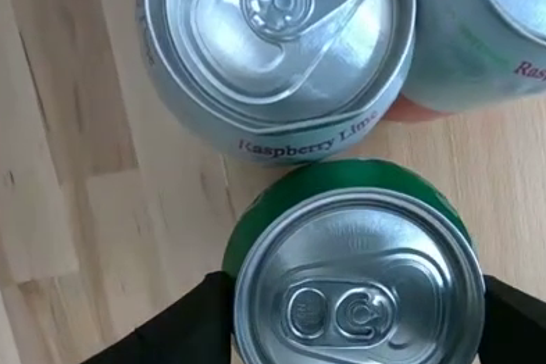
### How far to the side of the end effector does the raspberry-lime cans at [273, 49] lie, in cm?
Left by 2.0 cm.

